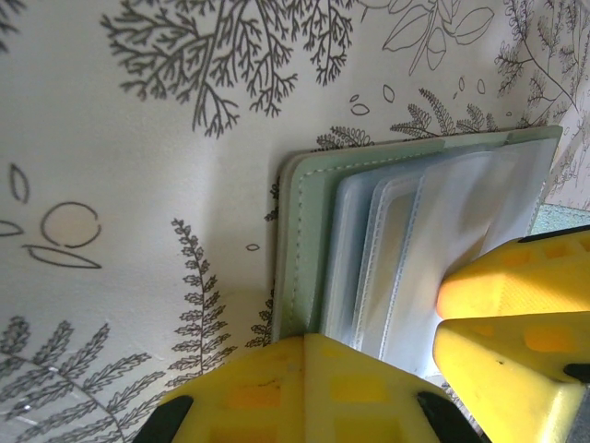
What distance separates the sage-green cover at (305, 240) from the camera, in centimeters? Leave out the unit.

8.0

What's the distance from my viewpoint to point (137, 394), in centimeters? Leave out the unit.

6.9

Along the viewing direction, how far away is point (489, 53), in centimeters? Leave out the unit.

11.1

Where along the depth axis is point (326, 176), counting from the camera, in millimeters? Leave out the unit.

78

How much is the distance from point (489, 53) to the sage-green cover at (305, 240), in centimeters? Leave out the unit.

8.7

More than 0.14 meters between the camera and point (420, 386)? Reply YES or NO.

NO

